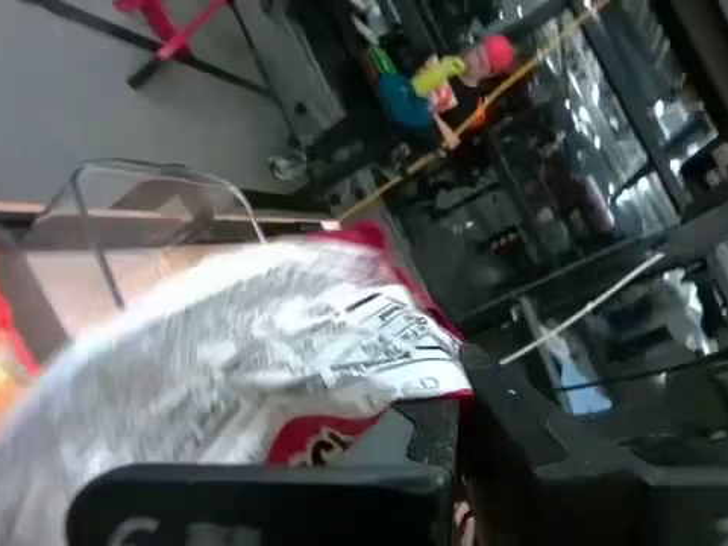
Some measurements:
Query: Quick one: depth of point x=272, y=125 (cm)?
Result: 264.6 centimetres
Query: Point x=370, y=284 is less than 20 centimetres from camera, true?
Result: yes
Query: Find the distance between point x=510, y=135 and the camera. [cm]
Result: 328.1 centimetres
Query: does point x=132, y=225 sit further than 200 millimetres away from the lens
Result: yes
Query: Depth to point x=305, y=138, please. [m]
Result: 2.852 metres
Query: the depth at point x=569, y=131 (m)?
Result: 3.143 metres
